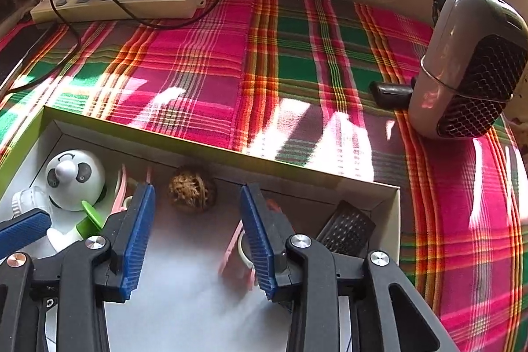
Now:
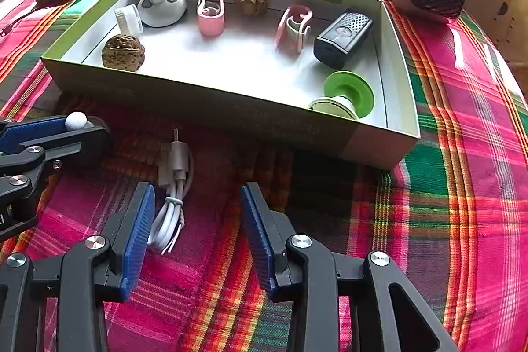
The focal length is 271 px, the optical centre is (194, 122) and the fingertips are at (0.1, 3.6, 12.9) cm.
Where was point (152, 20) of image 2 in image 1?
[62, 202]
